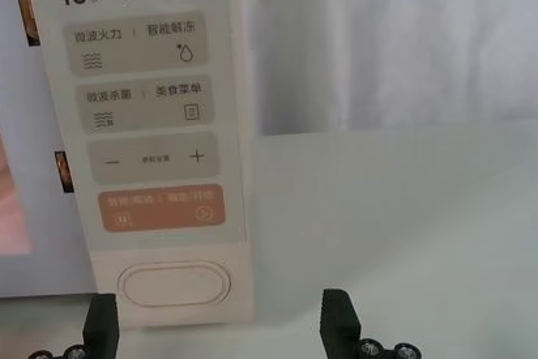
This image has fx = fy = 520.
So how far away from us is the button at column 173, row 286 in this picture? 10.4 inches
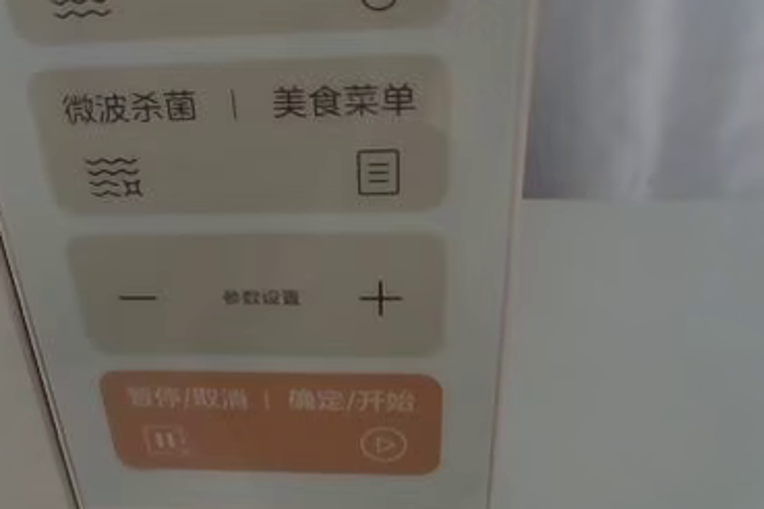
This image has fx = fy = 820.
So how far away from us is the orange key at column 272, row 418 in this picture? 5.6 inches
